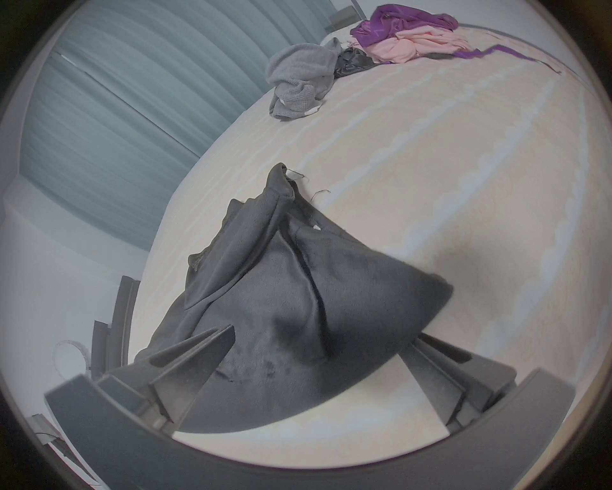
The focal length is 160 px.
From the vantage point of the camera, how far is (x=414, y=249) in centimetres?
9.3

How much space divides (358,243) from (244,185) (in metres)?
0.226

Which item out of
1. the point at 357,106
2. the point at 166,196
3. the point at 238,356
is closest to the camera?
the point at 238,356

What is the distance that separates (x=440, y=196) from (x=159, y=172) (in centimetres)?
195.3

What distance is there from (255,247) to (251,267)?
0.020m

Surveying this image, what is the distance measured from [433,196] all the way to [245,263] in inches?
6.60

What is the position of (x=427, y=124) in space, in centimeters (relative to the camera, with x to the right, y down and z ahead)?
(12.1, -11.9, 11.7)

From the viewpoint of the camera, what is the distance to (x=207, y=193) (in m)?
0.388

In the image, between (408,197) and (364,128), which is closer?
(408,197)

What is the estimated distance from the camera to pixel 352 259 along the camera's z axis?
0.107 metres

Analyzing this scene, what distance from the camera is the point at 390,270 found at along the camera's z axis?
0.092 metres

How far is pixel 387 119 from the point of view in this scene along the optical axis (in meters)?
0.149

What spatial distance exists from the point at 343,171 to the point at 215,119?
151.9 centimetres

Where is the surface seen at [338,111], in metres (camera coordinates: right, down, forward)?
(0.050, -0.204, 0.209)

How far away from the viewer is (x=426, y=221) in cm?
9.4

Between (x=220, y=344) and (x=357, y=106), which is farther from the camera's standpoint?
(x=357, y=106)

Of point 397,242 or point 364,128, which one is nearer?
point 397,242

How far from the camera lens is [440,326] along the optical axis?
0.069 meters

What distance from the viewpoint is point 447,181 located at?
0.093 m

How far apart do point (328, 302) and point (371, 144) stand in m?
0.156

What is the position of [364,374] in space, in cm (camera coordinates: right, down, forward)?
(3.3, 7.1, 7.4)

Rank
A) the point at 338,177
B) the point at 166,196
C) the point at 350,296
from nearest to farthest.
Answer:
the point at 350,296
the point at 338,177
the point at 166,196

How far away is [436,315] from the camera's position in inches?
2.87
